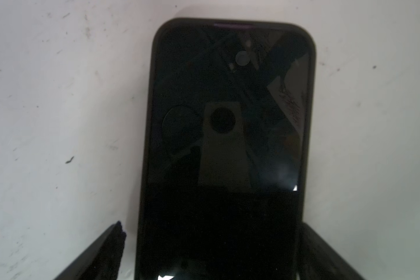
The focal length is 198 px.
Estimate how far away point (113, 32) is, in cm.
10.5
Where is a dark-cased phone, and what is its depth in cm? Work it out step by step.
Location: (229, 130)
Edge pixels: (144, 156), (305, 168)
Size in the image = √((305 − 144)² + (168 − 156)²) = 161 px
Physical size ≈ 7.6 cm
Depth = focal length × physical size / size in the image = 198 × 7.6 / 161 = 9.3 cm
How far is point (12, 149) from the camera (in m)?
0.108
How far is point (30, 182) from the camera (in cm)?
10.7
